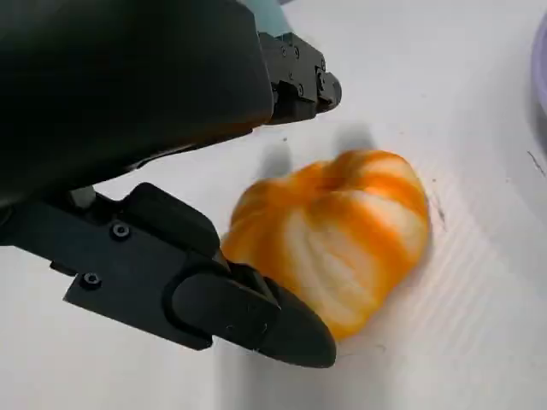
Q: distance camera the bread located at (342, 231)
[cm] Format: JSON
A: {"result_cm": 13.1}
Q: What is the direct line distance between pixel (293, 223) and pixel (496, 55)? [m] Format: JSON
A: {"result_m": 0.157}
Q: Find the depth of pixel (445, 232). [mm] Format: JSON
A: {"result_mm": 154}
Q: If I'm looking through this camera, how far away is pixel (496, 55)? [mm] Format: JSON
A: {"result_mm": 187}
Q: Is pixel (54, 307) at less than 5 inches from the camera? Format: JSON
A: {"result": false}
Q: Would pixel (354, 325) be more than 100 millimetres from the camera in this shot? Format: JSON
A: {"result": true}
